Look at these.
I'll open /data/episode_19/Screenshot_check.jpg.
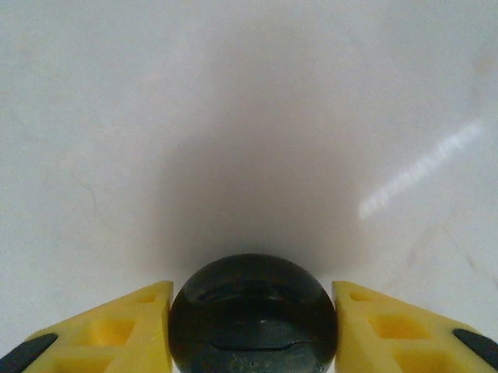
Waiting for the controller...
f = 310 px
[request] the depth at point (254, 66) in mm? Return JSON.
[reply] {"answer_mm": 81}
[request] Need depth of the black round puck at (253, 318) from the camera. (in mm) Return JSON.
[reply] {"answer_mm": 75}
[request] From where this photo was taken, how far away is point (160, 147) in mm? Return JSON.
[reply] {"answer_mm": 89}
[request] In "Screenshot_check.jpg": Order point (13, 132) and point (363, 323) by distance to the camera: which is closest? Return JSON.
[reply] {"answer": "point (363, 323)"}
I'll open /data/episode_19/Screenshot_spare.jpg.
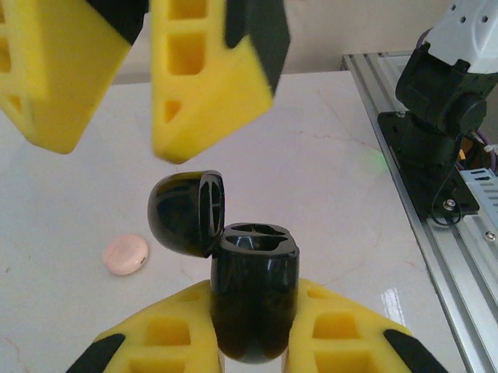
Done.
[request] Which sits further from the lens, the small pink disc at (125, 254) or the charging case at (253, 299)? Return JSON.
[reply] {"answer": "small pink disc"}
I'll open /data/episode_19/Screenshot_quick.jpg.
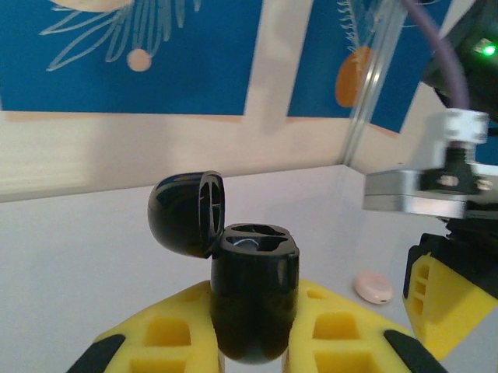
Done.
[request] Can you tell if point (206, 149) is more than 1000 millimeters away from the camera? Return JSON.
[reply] {"answer": false}
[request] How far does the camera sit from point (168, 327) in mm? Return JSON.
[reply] {"answer_mm": 70}
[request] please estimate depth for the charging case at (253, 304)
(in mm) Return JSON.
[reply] {"answer_mm": 64}
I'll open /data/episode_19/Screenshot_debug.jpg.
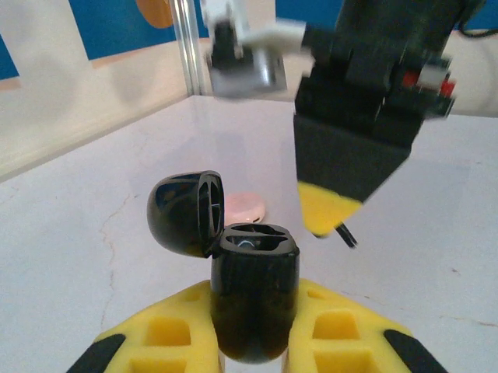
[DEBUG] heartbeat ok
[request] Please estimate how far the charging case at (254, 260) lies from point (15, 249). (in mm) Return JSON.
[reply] {"answer_mm": 349}
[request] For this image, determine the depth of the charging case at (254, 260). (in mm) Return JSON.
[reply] {"answer_mm": 63}
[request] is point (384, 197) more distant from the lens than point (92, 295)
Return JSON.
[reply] {"answer": true}
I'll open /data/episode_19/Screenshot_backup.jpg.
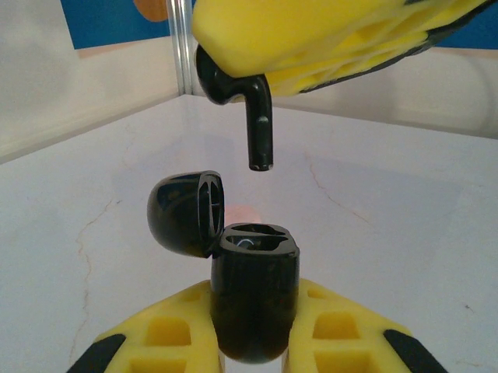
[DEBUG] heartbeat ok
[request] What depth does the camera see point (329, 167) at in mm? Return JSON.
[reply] {"answer_mm": 414}
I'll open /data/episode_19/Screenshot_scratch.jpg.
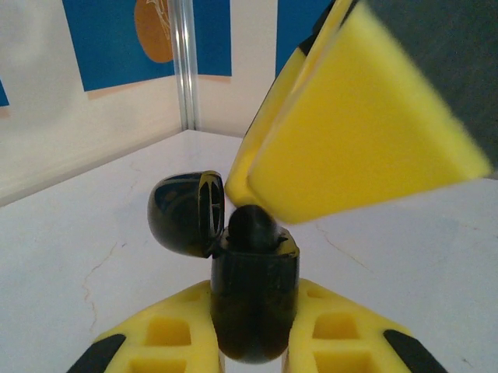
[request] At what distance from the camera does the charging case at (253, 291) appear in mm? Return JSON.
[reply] {"answer_mm": 64}
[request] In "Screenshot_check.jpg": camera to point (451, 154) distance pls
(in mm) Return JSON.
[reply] {"answer_mm": 88}
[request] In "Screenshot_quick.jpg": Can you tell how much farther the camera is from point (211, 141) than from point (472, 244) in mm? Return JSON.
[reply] {"answer_mm": 450}
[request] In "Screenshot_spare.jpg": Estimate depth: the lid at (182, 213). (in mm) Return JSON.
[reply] {"answer_mm": 70}
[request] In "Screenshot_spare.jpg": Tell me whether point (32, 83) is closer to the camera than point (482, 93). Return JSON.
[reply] {"answer": true}
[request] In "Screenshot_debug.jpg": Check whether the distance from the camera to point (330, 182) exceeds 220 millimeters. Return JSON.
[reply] {"answer": false}
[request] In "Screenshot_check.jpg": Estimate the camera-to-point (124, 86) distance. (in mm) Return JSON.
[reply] {"answer_mm": 83}
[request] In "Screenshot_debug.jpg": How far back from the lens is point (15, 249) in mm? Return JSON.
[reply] {"answer_mm": 310}
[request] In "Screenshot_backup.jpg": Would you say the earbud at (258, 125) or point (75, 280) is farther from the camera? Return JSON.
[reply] {"answer": "point (75, 280)"}
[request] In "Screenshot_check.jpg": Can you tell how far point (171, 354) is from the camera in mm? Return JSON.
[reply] {"answer_mm": 80}
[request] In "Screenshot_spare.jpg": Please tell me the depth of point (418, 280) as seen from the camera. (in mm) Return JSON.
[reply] {"answer_mm": 317}
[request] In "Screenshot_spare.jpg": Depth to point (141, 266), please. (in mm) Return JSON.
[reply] {"answer_mm": 350}
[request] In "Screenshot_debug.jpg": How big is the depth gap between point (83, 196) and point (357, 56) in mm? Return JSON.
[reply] {"answer_mm": 268}
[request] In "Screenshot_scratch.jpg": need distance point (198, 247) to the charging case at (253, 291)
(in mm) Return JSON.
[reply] {"answer_mm": 15}
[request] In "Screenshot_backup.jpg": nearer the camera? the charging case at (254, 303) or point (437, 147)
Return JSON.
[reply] {"answer": "charging case at (254, 303)"}
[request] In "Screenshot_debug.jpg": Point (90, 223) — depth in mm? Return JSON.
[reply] {"answer_mm": 338}
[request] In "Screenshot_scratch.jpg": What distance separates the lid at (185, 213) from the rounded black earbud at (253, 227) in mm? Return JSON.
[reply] {"answer_mm": 15}
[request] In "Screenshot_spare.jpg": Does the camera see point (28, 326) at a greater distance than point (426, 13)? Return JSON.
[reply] {"answer": false}
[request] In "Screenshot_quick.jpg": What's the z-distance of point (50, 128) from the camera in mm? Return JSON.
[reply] {"answer_mm": 463}
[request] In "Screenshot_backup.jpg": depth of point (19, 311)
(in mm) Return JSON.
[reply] {"answer_mm": 224}
